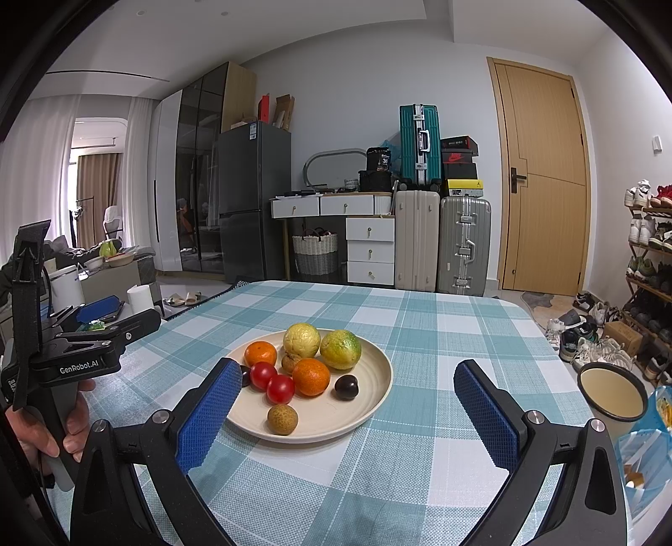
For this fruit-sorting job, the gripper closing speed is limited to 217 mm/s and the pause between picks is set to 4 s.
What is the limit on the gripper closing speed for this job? The gripper closing speed is limited to 217 mm/s.
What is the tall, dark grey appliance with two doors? A refrigerator
The yellow citrus @ (x=301, y=339) — depth, in mm? Answer in a sentence. The camera sees the yellow citrus @ (x=301, y=339) at a depth of 311 mm.
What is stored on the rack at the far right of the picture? Shoes
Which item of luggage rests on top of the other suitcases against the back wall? The teal suitcase
